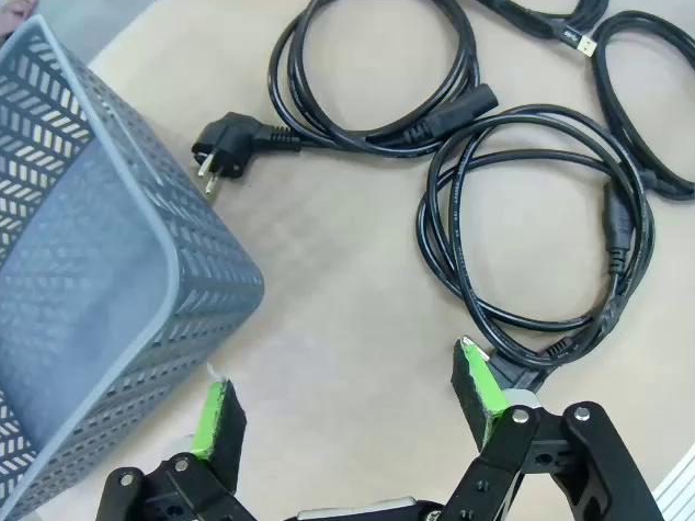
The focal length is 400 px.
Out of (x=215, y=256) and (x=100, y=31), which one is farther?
(x=100, y=31)

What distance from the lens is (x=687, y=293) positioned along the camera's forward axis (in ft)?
0.704

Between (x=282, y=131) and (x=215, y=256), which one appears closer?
(x=215, y=256)

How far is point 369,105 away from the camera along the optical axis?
0.832 feet

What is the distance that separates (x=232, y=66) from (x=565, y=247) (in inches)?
10.59

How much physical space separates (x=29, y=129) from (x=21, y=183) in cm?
5.4

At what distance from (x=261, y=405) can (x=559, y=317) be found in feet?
0.658

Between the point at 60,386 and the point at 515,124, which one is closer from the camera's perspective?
the point at 515,124

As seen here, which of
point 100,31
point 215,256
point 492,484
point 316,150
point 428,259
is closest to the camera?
point 492,484

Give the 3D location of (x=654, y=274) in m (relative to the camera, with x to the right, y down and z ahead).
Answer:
(0.215, 0.009, 0.220)

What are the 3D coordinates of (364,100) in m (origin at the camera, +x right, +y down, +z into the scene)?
(0.011, -0.108, 0.255)

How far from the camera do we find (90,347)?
0.856 ft

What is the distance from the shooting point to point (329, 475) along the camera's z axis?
235 millimetres

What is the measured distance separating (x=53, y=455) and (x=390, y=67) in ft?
1.003

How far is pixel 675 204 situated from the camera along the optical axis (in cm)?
22.1

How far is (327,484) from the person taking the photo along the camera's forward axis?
0.234 meters

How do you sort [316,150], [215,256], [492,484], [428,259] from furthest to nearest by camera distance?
[316,150] > [428,259] > [215,256] > [492,484]

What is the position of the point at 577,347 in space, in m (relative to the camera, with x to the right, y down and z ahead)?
(0.138, 0.052, 0.209)

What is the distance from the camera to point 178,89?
10.78 inches

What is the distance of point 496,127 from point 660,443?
0.865ft

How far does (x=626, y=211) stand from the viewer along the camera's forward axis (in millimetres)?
212

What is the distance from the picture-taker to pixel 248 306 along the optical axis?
234 mm

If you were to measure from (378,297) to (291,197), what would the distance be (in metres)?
0.085
